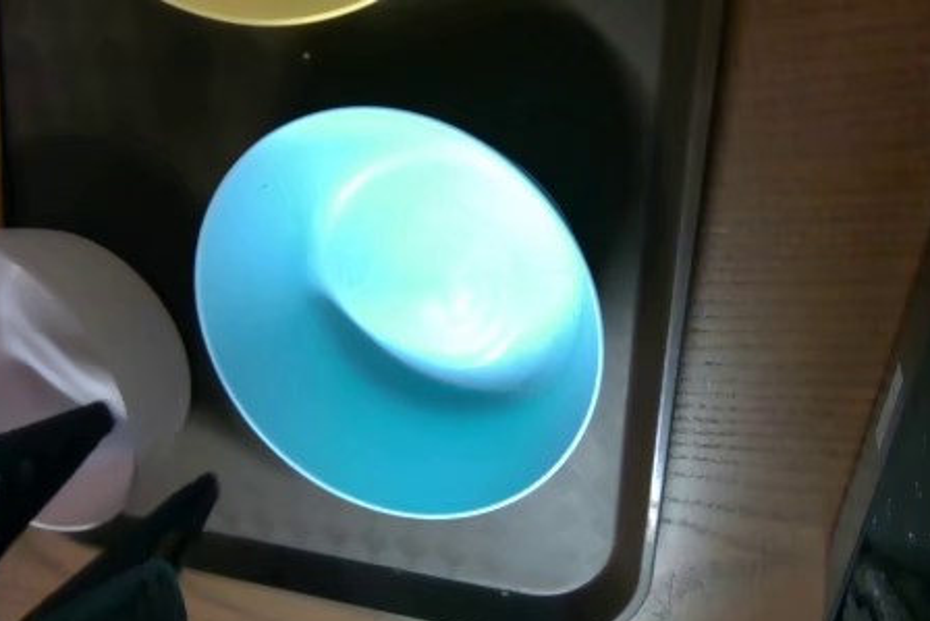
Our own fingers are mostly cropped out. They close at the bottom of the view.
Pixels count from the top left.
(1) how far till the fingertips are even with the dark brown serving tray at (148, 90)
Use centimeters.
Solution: about 16.9 cm
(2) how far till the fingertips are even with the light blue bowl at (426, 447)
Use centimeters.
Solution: about 12.4 cm
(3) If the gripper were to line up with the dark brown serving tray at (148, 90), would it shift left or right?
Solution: left
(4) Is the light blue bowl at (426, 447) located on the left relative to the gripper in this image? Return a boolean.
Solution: true
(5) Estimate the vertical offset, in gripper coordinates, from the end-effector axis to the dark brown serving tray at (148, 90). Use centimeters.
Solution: up 6.4 cm
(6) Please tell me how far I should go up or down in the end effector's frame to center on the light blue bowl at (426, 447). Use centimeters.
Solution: down 4.7 cm
